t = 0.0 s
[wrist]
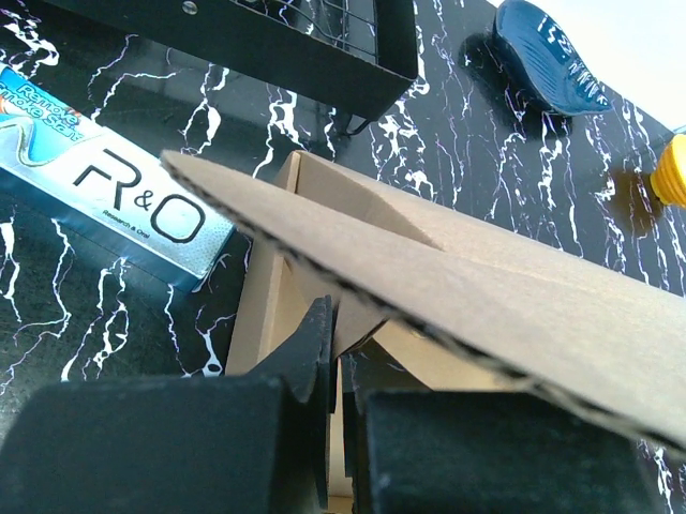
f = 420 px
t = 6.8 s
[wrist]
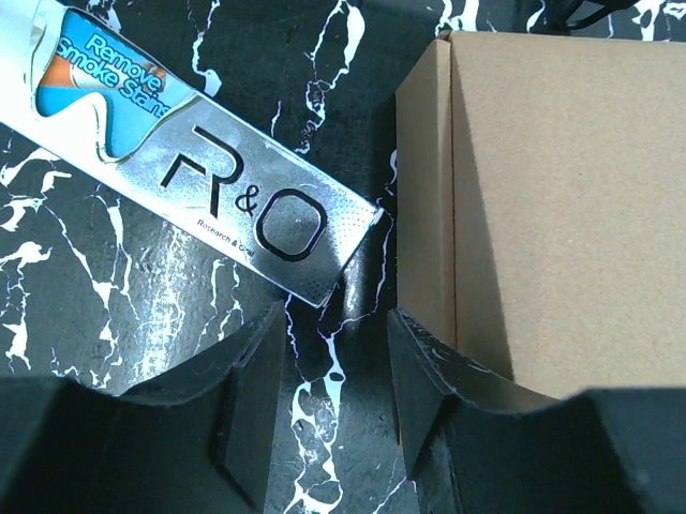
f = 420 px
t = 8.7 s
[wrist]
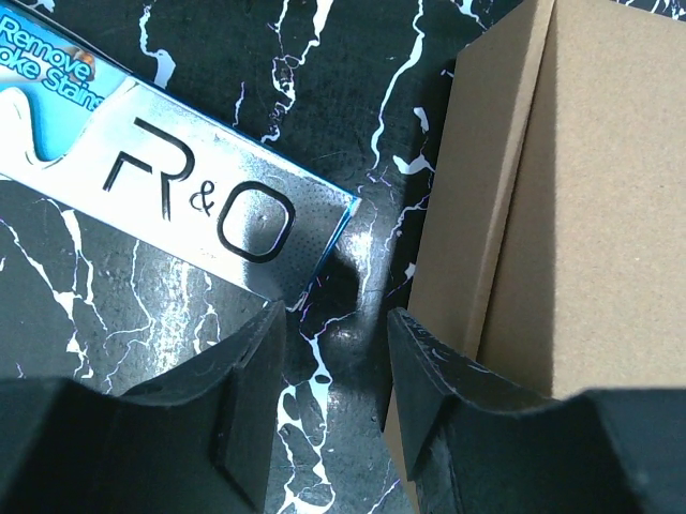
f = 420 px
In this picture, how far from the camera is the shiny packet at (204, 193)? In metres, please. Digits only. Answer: 0.139
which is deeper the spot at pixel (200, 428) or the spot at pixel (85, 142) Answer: spot at pixel (85, 142)
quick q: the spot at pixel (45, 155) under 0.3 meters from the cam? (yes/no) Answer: yes
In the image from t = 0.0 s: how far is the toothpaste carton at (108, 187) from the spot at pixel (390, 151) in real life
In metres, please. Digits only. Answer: 0.233
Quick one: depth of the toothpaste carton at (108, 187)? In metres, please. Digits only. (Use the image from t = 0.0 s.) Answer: 0.206
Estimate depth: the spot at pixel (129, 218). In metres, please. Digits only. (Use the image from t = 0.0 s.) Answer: 0.206
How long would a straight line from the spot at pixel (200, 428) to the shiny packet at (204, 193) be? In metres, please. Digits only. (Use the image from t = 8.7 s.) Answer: 0.093
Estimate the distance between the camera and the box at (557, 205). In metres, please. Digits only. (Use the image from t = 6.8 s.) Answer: 0.133
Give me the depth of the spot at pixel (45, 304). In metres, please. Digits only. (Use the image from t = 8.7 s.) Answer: 0.173
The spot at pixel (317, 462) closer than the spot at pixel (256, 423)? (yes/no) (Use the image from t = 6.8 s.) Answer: no
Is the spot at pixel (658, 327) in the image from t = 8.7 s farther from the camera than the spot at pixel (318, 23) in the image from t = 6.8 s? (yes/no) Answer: no
